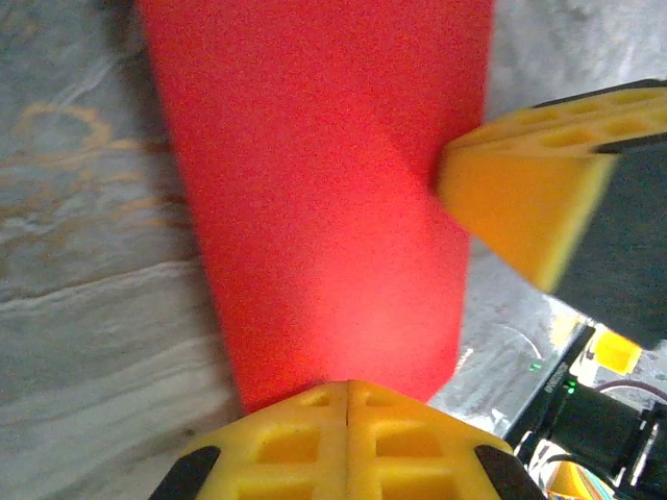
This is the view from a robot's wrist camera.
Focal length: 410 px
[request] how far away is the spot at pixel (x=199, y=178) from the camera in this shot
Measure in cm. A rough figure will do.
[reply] 6 cm
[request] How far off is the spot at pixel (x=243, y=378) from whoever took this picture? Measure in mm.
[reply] 83 mm
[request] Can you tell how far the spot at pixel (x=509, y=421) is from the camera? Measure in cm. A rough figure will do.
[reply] 30 cm
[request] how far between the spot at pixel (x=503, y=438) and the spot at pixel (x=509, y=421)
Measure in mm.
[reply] 18 mm
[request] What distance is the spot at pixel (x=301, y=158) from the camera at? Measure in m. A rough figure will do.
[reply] 0.08 m
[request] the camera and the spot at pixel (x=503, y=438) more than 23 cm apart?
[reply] yes
